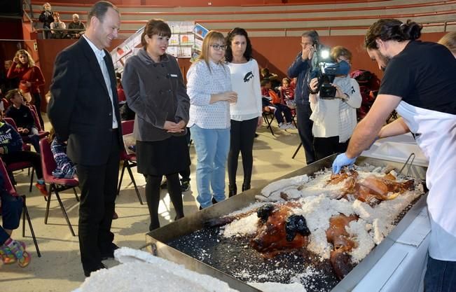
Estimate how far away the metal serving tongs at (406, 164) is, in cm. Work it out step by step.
Edges: (414, 153), (399, 174)
Real size ≈ 18.9 cm
Size in pixels = sqrt((414 - 399)^2 + (174 - 153)^2) = 26 px
Focal length ≈ 360 px
Depth = focal length * real size / size in pixels = 360 * 18.9 / 26 = 261.7 cm
